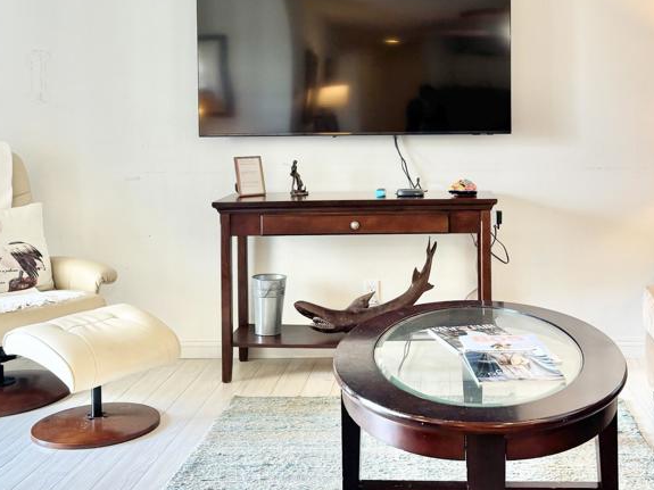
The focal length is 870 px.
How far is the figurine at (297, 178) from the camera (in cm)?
392.5
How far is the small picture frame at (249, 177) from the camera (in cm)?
392.9
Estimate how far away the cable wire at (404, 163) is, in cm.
396.4
